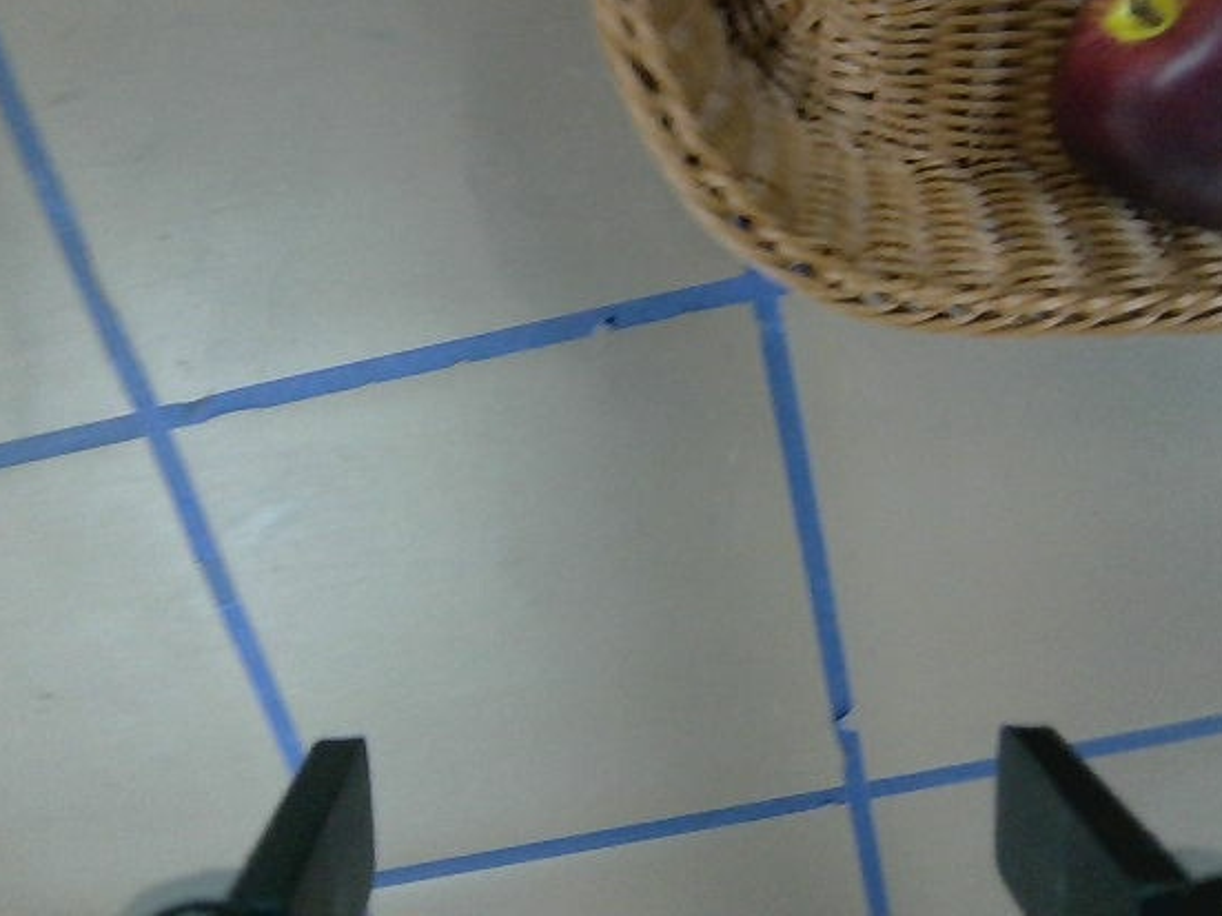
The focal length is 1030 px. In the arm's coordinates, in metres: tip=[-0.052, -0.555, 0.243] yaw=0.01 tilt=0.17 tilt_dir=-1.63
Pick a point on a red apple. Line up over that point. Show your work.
Red apple: at (1180, 78)
Where the gripper would land: (644, 369)
Gap right in the image ≈ 0.151 m
Gap up in the image ≈ 0.100 m
Image right, in the arm's axes = (cos(yaw), sin(yaw)) = (cos(0.01), sin(0.01)) = (1.000, 0.010)
Image up, in the arm's axes = (-sin(yaw), cos(yaw)) = (-0.010, 1.000)
Move = gap right · image right + gap up · image up = 0.151 · (1.000, 0.010) + 0.100 · (-0.010, 1.000) = (0.150, 0.102) m
Goal = tip + move = (-0.052, -0.555) + (0.150, 0.102) = (0.098, -0.453) m
Distance to move = √(0.150² + 0.102²) = 0.181 m
Lined up before the move (within 0.02 m)? 0.181 ≥ 0.02, so no
